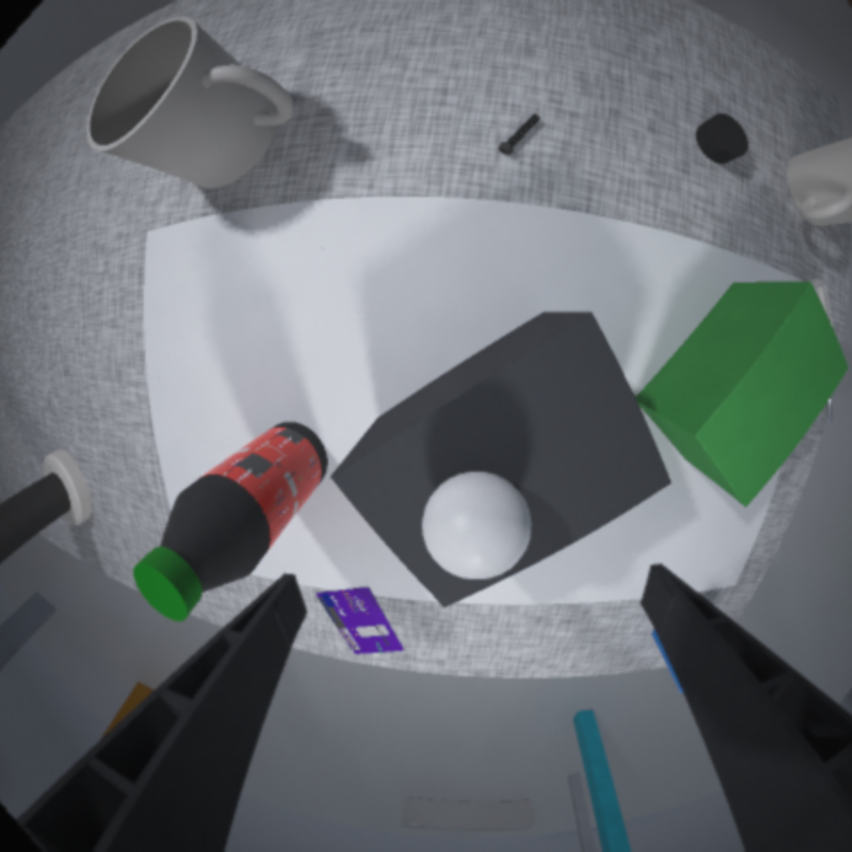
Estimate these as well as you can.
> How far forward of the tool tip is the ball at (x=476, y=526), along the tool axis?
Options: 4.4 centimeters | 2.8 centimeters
2.8 centimeters
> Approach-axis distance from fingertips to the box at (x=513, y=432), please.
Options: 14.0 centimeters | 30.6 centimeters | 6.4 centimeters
6.4 centimeters
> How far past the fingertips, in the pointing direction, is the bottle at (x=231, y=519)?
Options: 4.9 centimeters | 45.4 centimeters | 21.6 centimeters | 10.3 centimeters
4.9 centimeters
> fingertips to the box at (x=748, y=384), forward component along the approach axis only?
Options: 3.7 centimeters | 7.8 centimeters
7.8 centimeters
